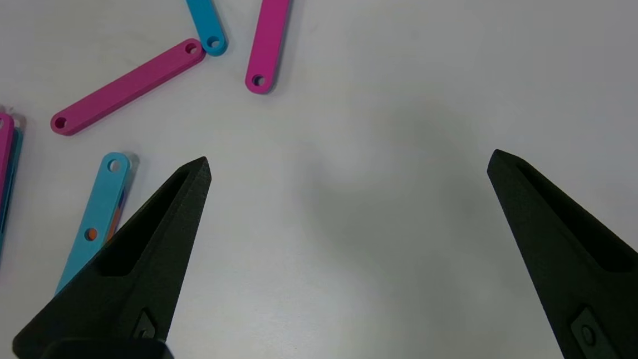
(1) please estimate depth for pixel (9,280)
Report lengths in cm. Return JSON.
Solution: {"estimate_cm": 25.9}
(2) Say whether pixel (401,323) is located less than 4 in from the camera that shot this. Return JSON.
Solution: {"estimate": false}
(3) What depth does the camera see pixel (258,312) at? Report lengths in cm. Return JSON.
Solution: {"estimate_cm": 24.5}
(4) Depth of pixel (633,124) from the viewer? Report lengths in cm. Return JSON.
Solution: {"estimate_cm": 25.6}
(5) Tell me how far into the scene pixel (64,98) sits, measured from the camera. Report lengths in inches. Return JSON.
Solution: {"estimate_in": 11.2}
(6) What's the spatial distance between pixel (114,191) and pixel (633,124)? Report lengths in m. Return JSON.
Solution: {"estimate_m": 0.372}
